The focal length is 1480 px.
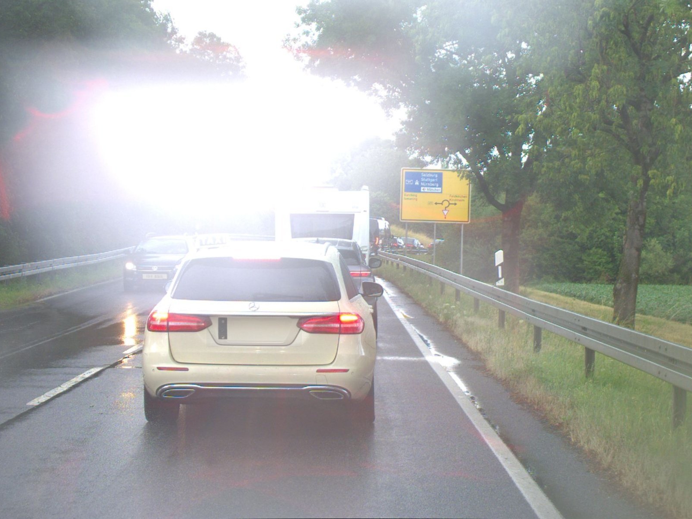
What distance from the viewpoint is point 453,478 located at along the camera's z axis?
941 cm

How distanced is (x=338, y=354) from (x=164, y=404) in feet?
4.35

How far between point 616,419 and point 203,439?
3.20m

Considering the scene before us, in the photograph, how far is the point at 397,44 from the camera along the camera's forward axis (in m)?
43.6

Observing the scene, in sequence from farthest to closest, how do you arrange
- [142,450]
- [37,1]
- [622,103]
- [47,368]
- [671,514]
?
[37,1], [622,103], [47,368], [142,450], [671,514]

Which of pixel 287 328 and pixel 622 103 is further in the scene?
pixel 622 103

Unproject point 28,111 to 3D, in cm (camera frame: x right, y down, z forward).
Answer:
(-816, -379, 3812)

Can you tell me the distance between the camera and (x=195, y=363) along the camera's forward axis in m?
10.9

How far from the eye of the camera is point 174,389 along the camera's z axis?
1079 centimetres

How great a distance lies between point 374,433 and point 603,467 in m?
2.27

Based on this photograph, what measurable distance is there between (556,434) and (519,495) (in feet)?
9.47

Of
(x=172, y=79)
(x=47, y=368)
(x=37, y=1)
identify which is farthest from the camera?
(x=172, y=79)

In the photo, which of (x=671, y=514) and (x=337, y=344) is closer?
(x=671, y=514)

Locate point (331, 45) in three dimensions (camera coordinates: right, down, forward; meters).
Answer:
(-0.49, -6.92, 48.16)

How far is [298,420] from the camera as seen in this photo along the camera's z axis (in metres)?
10.8

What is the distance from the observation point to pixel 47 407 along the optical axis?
43.9ft

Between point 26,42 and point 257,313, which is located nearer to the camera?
point 257,313

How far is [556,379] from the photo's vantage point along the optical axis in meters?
14.7

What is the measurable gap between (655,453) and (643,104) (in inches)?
797

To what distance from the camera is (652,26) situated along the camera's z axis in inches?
1158

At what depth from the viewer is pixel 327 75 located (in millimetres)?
46698

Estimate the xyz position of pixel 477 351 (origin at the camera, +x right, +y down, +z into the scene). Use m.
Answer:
(1.81, 1.26, 20.39)

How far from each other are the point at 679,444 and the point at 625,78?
673 inches
